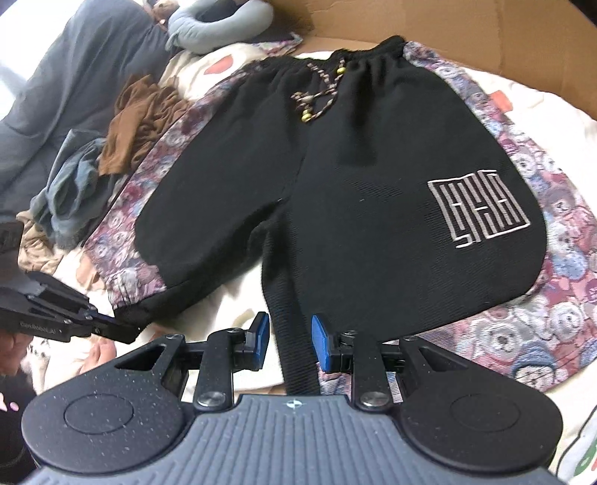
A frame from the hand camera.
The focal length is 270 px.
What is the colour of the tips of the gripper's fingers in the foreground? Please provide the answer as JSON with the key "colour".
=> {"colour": "blue"}
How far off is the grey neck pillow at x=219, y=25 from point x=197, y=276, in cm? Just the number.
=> 61.6
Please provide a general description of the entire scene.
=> A pair of dark shorts with patterned side panels is laid out on a light printed fabric, with a gripper in the foreground and part of another device at the left edge. Crumpled garments and a neck pillow lie in the background, beside a large grey cushioned item. A cardboard-like surface is visible at the upper right.
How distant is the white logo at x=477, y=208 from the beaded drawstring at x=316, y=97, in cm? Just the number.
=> 27.6
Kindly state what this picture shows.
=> The picture shows a pair of shorts with patterned side panels spread out on a light printed fabric in front of a two-fingered gripper.
